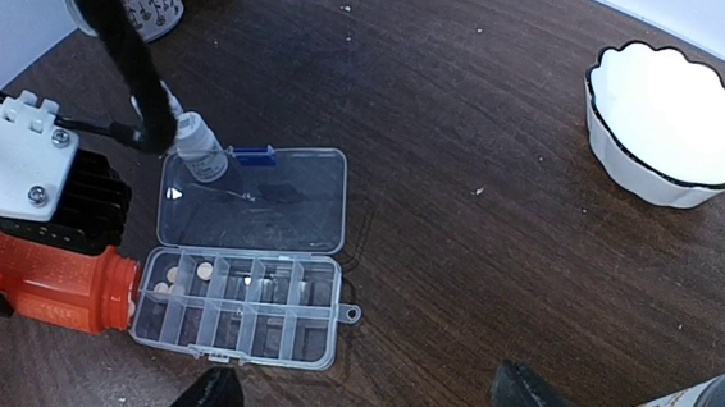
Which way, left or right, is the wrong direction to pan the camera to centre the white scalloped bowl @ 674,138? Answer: left
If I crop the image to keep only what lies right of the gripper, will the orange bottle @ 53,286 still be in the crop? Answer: no
